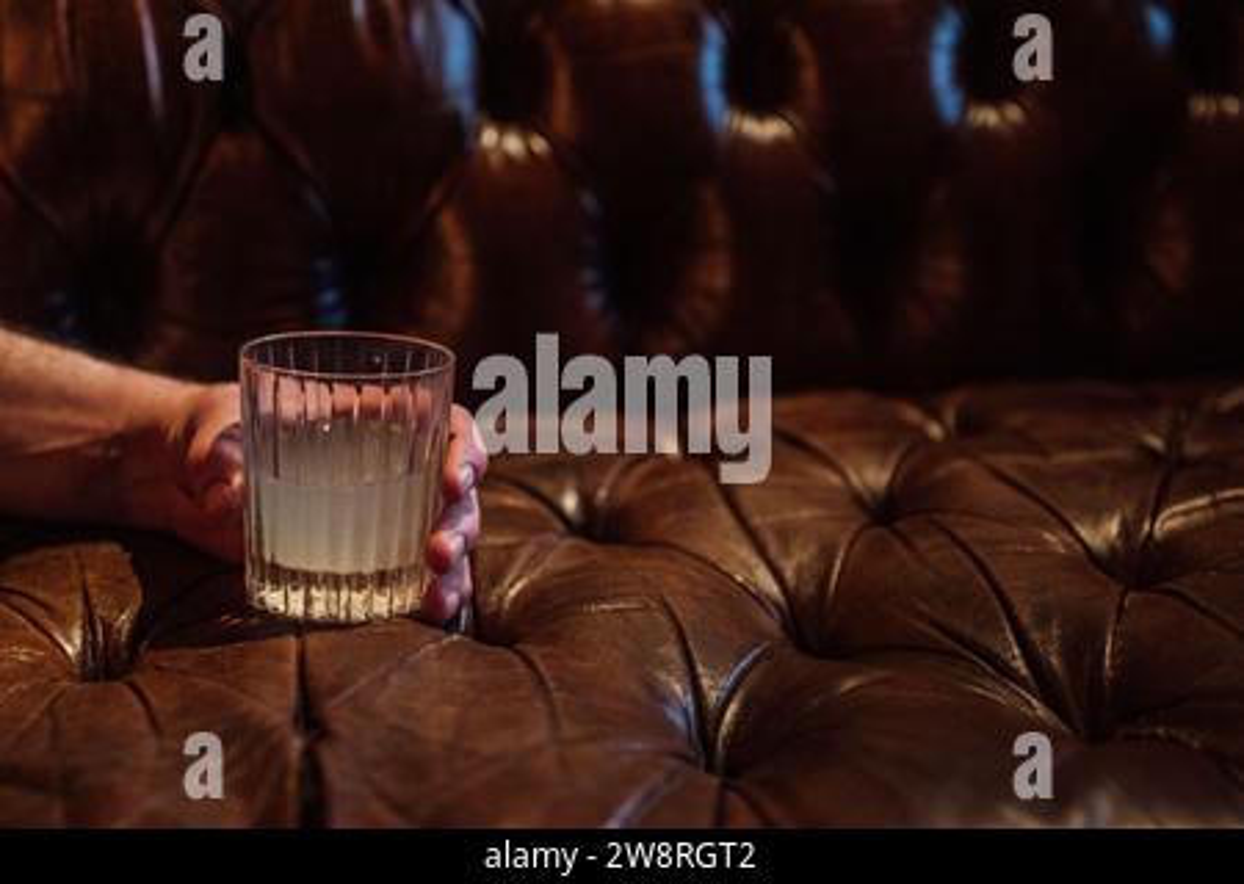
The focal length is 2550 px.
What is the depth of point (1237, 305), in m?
1.226
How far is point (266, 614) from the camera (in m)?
0.920
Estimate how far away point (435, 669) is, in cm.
88.0
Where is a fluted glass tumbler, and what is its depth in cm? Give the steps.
Location: (341, 471)
Edge pixels: (330, 620), (352, 335)
Apparent span = √((352 − 330)² + (620 − 335)²) = 286 px
True span ≈ 10.2 cm
Distance = focal length × true span ÷ apparent span = 2550 × 10.2 ÷ 286 = 90.9 cm
